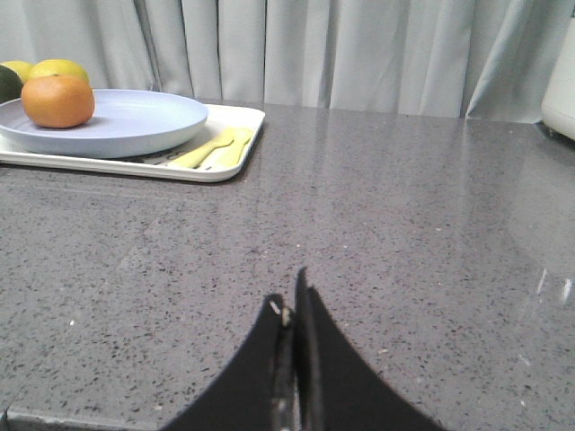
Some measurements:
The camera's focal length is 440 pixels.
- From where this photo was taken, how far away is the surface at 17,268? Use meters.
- 0.278 meters
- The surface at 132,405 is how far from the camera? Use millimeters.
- 193 millimeters
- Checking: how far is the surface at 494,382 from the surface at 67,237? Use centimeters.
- 28.0 centimeters
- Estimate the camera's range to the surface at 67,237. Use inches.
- 12.3 inches
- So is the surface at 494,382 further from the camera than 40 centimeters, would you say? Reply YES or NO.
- NO
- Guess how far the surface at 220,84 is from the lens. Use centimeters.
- 76.4 centimeters
